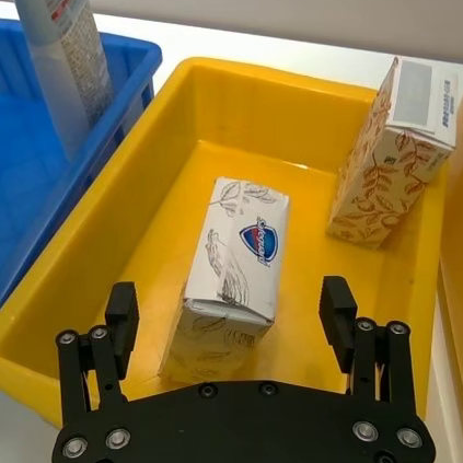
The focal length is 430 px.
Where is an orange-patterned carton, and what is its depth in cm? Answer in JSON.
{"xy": [395, 152], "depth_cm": 20.9}
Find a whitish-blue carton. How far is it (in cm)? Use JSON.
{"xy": [238, 263], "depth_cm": 15.3}
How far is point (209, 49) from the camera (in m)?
0.39
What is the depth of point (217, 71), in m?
0.28
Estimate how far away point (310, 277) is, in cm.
26.5
